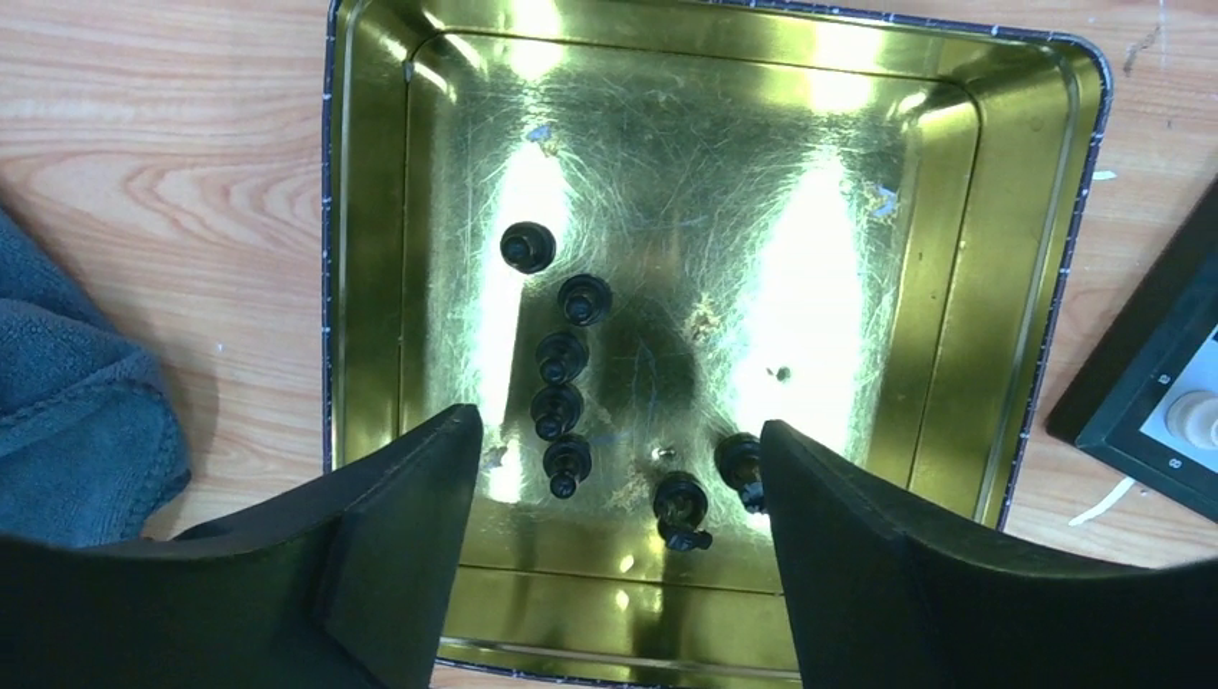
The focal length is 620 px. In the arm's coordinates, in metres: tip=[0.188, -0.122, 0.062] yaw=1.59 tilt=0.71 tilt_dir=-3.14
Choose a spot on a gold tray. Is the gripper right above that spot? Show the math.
Gold tray: pixel (805, 171)
Where the gripper would land: (617, 383)
Offset right in the picture: about 0.055 m
Offset up in the picture: about 0.066 m
Picture right, in the arm's axes = (cos(yaw), sin(yaw)) = (cos(1.59), sin(1.59)) = (-0.019, 1.000)
Picture up, in the arm's axes = (-sin(yaw), cos(yaw)) = (-1.000, -0.019)
Move = offset right * picture right + offset up * picture up = 0.055 * (-0.019, 1.000) + 0.066 * (-1.000, -0.019) = (-0.067, 0.054) m
New position = tip + move = (0.188, -0.122) + (-0.067, 0.054) = (0.121, -0.068) m
Distance to move = sqrt((-0.067)^2 + 0.054^2) = 0.086 m
Lined up (within 0.02 m)? 0.086 >= 0.02, so no
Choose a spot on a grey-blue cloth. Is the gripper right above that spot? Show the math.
Grey-blue cloth: pixel (95, 470)
Where the gripper would land: (617, 383)
Offset right in the picture: about -0.161 m
Offset up in the picture: about -0.027 m
Picture right, in the arm's axes = (cos(yaw), sin(yaw)) = (cos(1.59), sin(1.59)) = (-0.019, 1.000)
Picture up, in the arm's axes = (-sin(yaw), cos(yaw)) = (-1.000, -0.019)
Move = offset right * picture right + offset up * picture up = -0.161 * (-0.019, 1.000) + (-0.027) * (-1.000, -0.019) = (0.030, -0.160) m
New position = tip + move = (0.188, -0.122) + (0.030, -0.160) = (0.218, -0.282) m
Distance to move = sqrt(0.030^2 + (-0.160)^2) = 0.163 m
Lined up (within 0.02 m)? 0.163 >= 0.02, so no
